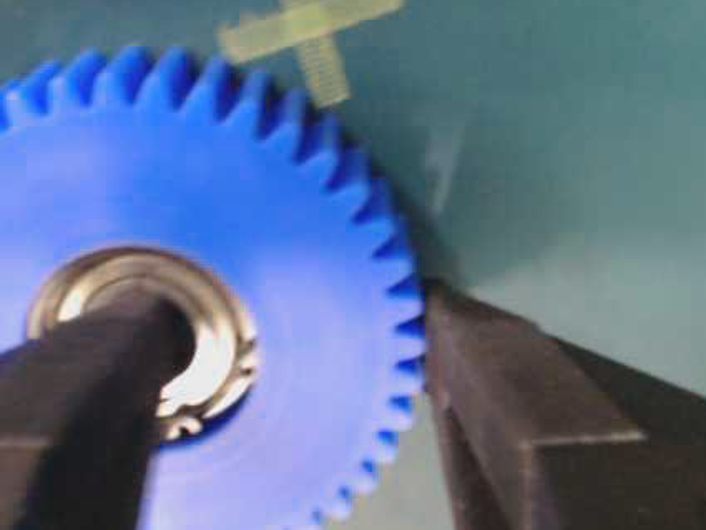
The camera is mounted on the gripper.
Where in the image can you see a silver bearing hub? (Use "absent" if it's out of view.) (220, 346)
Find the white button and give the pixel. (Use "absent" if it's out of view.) absent
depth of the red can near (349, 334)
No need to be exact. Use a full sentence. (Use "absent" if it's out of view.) absent
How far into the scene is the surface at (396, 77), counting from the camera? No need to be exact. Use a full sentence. The distance from the camera to the surface at (396, 77) is 16 cm.
